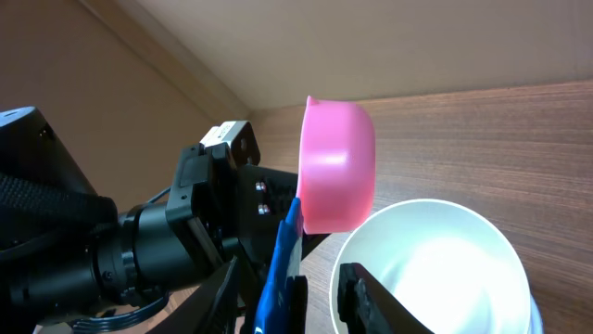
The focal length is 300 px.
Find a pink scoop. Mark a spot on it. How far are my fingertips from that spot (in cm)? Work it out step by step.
Where the fingertips would meet: at (292, 276), depth ≈ 9.5 cm
Pink scoop: at (336, 154), depth ≈ 13.3 cm
Forward = object depth - fingertip depth = 13.3 - 9.5 = 3.8 cm
Right of the fingertips ≈ 1.9 cm
Down from the fingertips ≈ -4.0 cm
Distance = sqrt(forward^2 + right^2 + down^2) = sqrt(3.8^2 + 1.9^2 + (-4.0)^2) = 5.8 cm
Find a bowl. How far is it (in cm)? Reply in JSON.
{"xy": [433, 250], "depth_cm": 32.0}
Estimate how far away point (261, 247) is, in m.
0.156
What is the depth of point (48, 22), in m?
0.693
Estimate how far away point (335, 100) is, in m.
0.704
